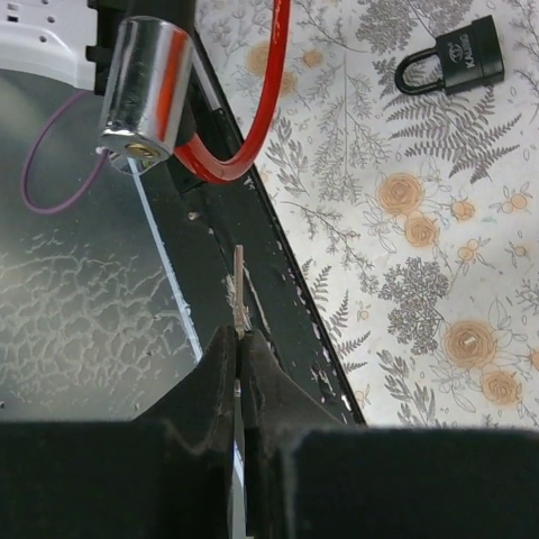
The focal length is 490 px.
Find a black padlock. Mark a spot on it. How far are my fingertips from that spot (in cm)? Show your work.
Where the fingertips would meet: pixel (241, 335), depth ≈ 14.9 cm
Black padlock: pixel (465, 49), depth ≈ 41.7 cm
Forward = object depth − fingertip depth = 41.7 − 14.9 = 26.8 cm
Right of the fingertips ≈ 19.3 cm
Down from the fingertips ≈ -21.3 cm
Distance = √(forward² + right² + down²) = √(26.8² + 19.3² + (-21.3)²) = 39.3 cm
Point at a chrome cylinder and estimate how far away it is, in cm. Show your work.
Position in the image: (151, 64)
Opposite edges: (108, 80), (184, 96)
Size in pixels = √((184 − 108)² + (96 − 80)²) = 78 px
Physical size ≈ 2.5 cm
Depth = focal length × physical size / size in pixels = 490 × 2.5 / 78 = 15.7 cm
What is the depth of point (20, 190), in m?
0.640
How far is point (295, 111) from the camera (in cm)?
50.0
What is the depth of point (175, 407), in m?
0.083
